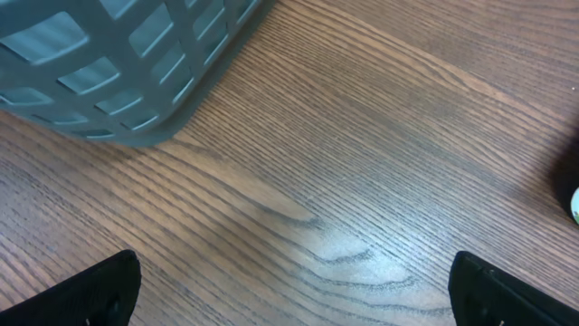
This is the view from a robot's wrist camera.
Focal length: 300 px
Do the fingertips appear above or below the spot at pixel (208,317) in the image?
above
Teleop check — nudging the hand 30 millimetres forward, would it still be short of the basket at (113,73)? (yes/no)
yes
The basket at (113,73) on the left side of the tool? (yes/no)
yes
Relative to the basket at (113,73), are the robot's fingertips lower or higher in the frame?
lower
